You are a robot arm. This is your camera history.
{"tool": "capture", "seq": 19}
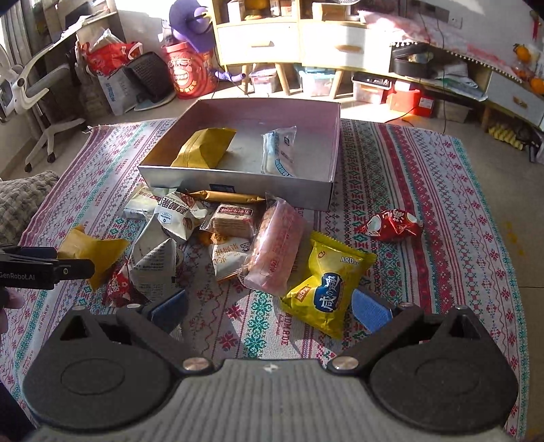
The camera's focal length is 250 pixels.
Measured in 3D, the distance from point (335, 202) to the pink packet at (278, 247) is 0.107 meters.
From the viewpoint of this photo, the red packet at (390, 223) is 0.229 meters away.
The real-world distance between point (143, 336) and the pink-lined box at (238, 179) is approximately 0.219 meters.
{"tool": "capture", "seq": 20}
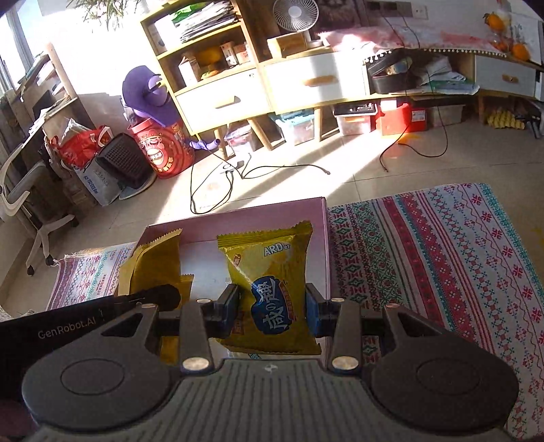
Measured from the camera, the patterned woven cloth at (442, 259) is 0.214 meters away.
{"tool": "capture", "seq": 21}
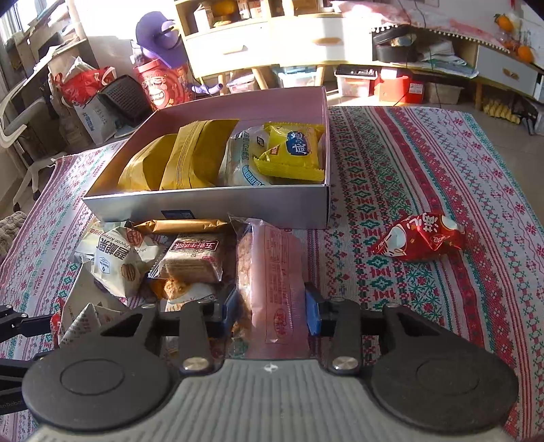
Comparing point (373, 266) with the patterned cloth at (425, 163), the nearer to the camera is point (373, 266).
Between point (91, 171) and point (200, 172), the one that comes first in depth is point (200, 172).
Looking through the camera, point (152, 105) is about 1.118 meters away.
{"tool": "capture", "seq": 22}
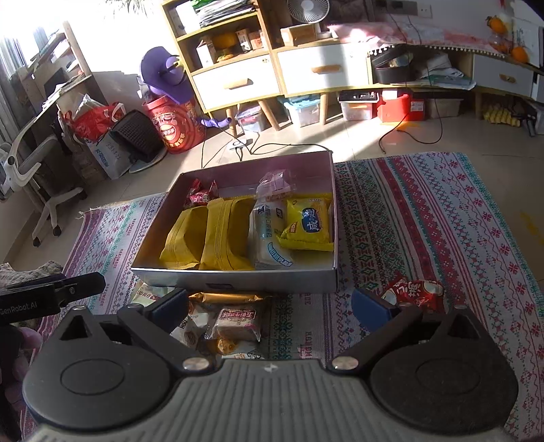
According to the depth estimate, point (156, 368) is 0.051 meters from the camera.
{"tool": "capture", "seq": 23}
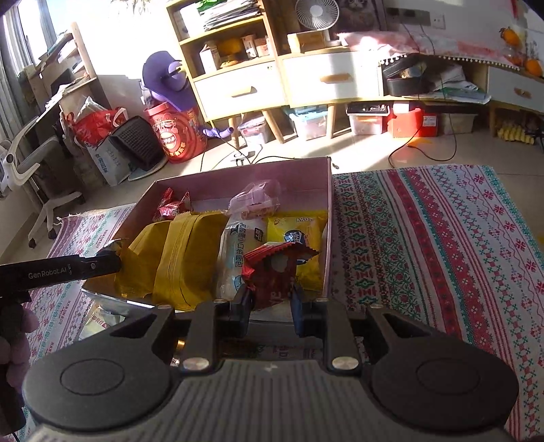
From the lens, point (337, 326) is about 0.074 meters away.
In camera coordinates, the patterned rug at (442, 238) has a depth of 0.204 meters.
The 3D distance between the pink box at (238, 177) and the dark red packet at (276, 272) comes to 0.201 meters.
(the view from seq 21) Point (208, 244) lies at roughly 0.169 meters from the camera.
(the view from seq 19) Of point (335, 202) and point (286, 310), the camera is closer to point (286, 310).
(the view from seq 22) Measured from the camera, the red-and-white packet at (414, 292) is 0.189 meters away.
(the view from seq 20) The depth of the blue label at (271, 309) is 0.119 meters.
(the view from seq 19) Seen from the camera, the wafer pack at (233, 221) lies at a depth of 0.240 meters.
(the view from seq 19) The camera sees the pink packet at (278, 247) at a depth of 0.215 meters.
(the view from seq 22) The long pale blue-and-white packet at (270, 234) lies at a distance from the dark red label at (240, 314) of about 0.094 meters.
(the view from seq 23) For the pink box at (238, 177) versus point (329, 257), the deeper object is the pink box at (238, 177).
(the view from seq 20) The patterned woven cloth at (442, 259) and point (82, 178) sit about 1.597 meters from each other.
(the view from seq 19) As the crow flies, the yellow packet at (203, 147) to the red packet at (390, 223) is 0.235 meters.
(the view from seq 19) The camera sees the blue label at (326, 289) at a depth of 0.191 meters.
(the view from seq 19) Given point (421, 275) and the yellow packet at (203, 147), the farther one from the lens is the yellow packet at (203, 147).
